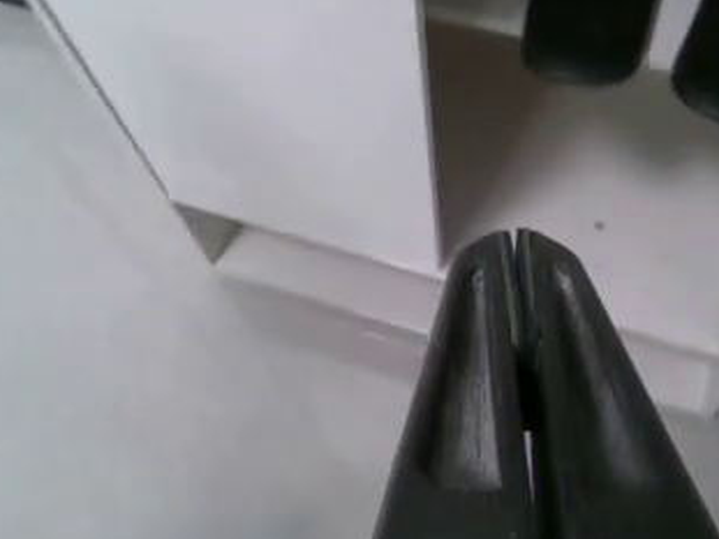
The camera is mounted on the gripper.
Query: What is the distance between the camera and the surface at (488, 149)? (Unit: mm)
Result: The depth is 730 mm.
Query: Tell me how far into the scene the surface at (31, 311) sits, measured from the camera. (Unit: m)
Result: The camera is 0.914 m from the surface at (31, 311).
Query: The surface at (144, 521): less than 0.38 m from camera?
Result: no
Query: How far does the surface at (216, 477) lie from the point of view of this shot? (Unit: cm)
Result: Looks like 78.7 cm.
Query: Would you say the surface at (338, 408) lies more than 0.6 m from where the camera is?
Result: yes
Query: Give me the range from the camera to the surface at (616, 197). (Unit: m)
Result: I'd say 0.687 m.
